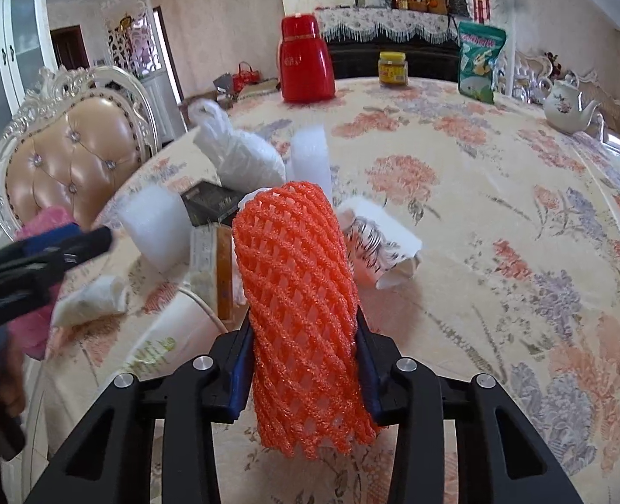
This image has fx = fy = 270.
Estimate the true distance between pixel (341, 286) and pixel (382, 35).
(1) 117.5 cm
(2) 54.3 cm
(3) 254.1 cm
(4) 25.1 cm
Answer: 3
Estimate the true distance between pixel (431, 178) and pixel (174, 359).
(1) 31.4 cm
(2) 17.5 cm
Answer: 1
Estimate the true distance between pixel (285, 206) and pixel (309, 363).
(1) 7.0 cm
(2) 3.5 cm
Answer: 1
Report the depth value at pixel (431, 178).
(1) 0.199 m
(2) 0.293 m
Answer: 2
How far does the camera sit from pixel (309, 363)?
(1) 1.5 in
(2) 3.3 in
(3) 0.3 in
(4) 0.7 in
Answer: 2
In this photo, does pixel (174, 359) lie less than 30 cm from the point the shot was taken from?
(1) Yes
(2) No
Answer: 1
